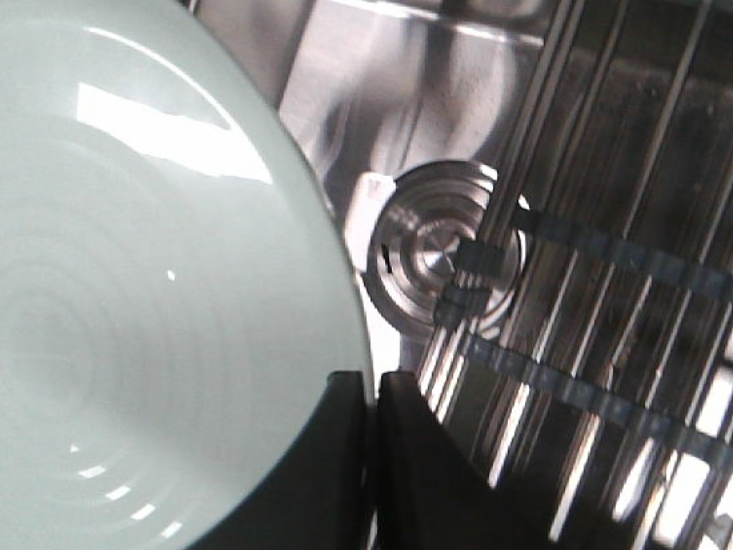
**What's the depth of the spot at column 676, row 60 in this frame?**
31.5 cm

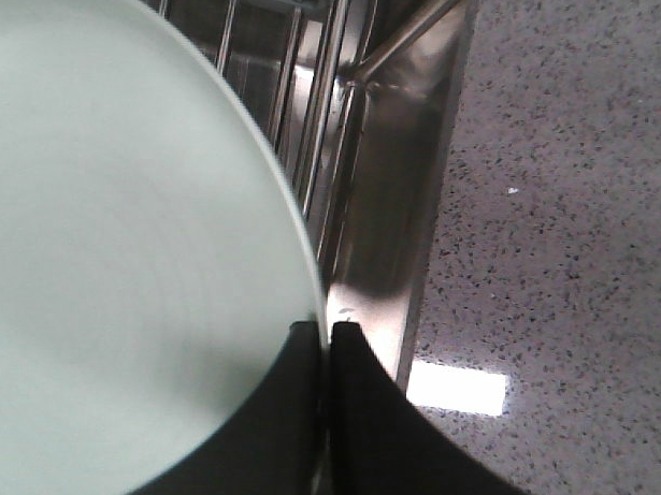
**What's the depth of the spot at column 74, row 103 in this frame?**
14.0 cm

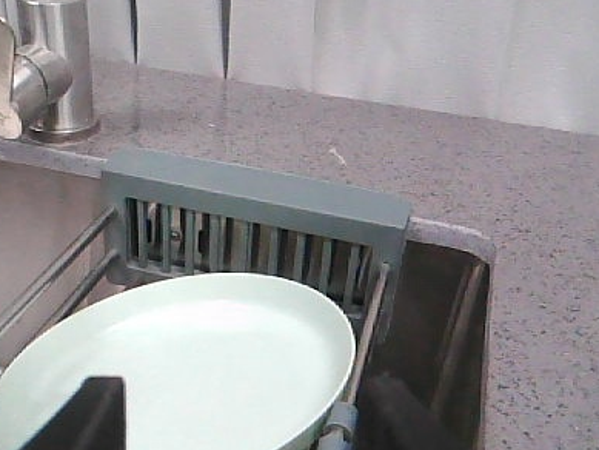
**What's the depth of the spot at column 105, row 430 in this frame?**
9.7 cm

